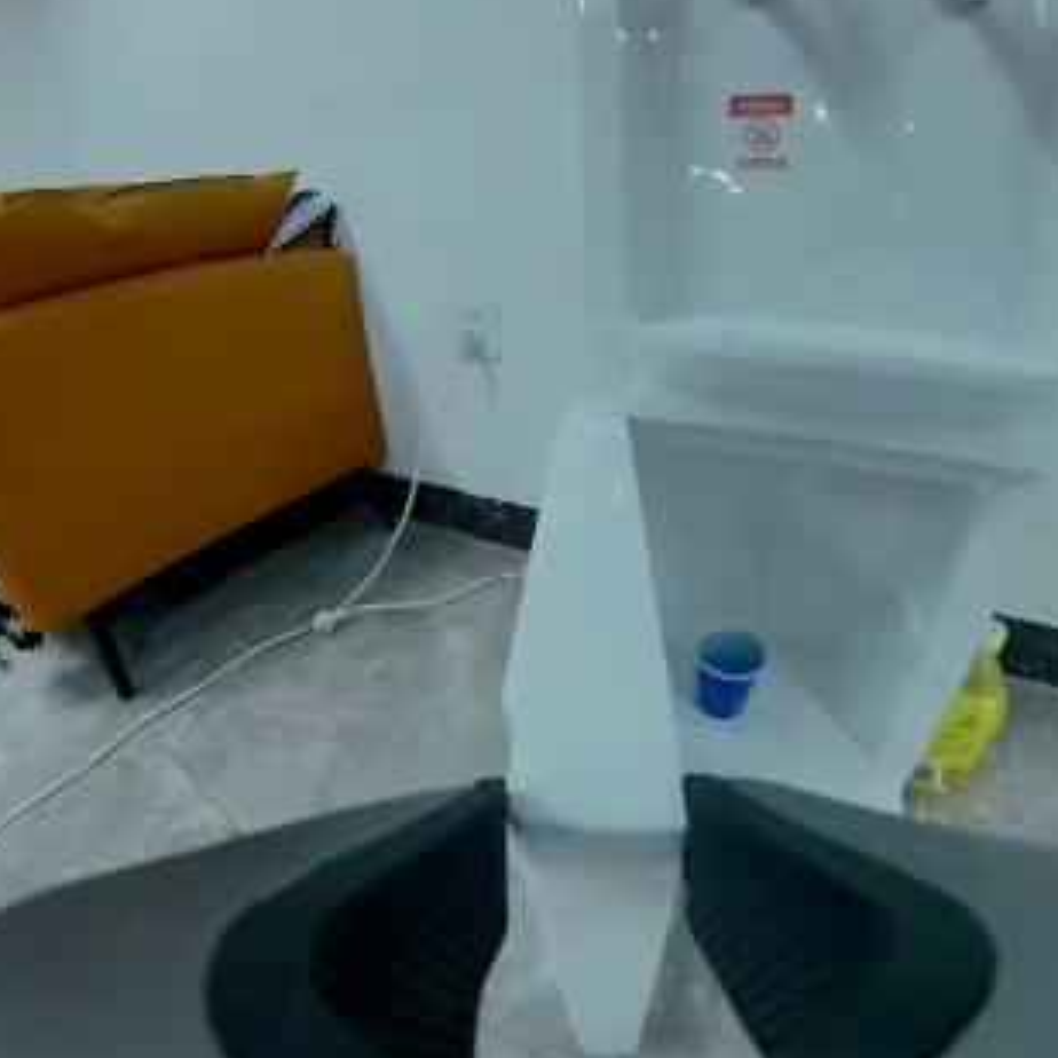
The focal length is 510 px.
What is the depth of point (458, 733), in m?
0.569
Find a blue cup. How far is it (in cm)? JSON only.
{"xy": [733, 661], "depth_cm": 48.3}
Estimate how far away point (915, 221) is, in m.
0.230
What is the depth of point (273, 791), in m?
0.482
